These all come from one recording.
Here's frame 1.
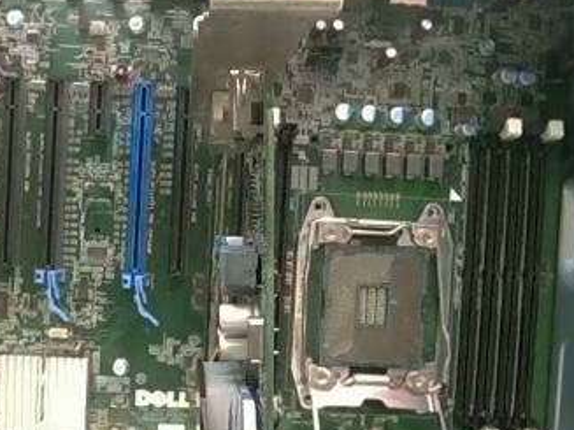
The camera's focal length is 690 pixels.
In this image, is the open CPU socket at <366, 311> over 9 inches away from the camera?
yes
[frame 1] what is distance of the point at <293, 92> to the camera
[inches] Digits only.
13.5
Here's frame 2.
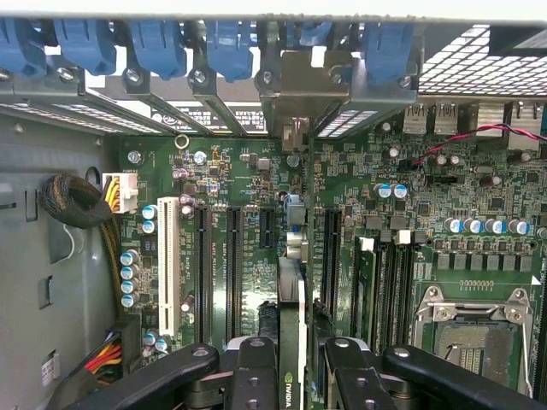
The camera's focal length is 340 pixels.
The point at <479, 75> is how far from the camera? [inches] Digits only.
5.5
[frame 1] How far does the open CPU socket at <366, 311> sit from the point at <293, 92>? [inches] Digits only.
4.4
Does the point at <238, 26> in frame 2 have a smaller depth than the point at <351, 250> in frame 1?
yes
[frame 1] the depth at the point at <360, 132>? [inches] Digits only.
13.6
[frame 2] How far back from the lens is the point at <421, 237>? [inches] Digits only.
7.8
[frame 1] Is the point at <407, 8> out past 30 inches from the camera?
no
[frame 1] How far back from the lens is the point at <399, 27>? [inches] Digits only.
13.8
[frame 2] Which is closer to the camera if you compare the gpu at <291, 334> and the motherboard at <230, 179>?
gpu
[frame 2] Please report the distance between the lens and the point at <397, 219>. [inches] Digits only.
8.3
